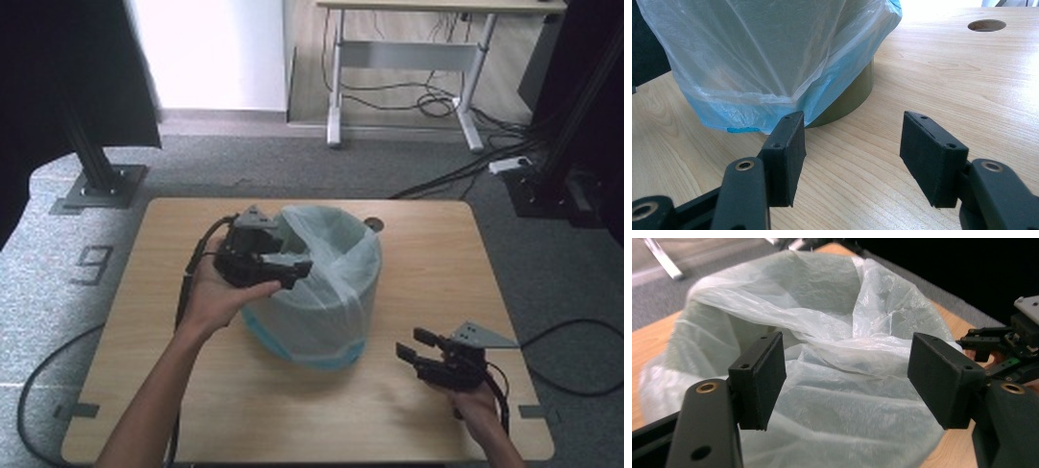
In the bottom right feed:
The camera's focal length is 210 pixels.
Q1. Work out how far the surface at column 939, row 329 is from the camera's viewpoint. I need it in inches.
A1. Its depth is about 7.2 inches.

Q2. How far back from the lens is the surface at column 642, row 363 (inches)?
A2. Its depth is about 13.4 inches.

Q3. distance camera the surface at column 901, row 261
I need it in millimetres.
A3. Approximately 1516 millimetres.

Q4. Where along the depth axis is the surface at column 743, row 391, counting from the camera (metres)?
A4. The depth is 0.075 metres.

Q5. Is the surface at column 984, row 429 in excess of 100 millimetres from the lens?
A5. no

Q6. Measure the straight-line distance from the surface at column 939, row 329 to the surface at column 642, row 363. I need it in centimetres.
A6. I'd say 44.0 centimetres.

